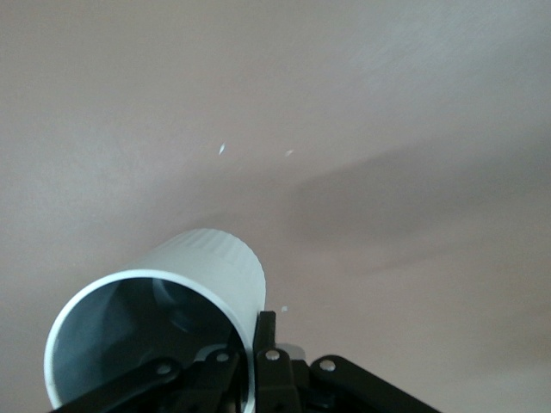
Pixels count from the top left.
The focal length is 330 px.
Give the pixel coordinates of the cup. Answer in JSON.
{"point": [173, 301]}
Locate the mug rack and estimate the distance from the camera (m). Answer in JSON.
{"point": null, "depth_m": null}
depth check: the spot at pixel (x=105, y=339) beyond the spot at pixel (x=270, y=353)? Answer in JSON.
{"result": true}
